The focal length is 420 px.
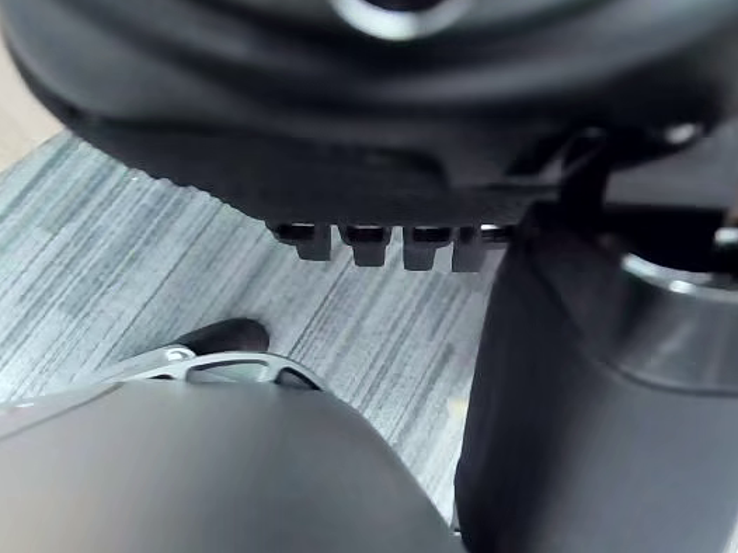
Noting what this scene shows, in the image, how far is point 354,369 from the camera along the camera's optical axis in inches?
22.75

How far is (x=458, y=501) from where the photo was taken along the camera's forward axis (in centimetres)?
6.0

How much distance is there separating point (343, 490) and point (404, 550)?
25 millimetres

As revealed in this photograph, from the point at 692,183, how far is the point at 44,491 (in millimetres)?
133

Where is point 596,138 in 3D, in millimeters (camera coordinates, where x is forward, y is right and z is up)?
(42, 23, 14)

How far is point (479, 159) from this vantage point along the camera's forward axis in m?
0.046

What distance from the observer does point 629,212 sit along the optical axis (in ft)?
0.138

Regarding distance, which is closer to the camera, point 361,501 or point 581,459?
point 581,459

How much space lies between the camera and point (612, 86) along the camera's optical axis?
0.038 metres

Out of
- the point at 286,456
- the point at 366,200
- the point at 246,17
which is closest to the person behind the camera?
the point at 246,17

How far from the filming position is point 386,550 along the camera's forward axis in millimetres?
71

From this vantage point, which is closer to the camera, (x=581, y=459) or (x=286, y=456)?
(x=581, y=459)

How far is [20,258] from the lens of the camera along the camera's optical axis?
0.536 meters

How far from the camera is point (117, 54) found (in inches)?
1.62

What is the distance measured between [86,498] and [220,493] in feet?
0.092

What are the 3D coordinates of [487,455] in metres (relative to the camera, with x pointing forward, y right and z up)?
(0.052, 0.016, -0.024)

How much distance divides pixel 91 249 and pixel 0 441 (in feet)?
1.599

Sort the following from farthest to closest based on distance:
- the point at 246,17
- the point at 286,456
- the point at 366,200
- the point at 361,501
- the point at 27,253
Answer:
1. the point at 27,253
2. the point at 286,456
3. the point at 361,501
4. the point at 366,200
5. the point at 246,17

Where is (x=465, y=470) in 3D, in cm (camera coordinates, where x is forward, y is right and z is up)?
(5.9, 1.4, -2.9)

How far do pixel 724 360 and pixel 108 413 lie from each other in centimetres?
17.7

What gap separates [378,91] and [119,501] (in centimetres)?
9.9

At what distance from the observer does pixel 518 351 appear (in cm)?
4.8

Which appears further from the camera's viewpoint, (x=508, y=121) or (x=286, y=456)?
(x=286, y=456)
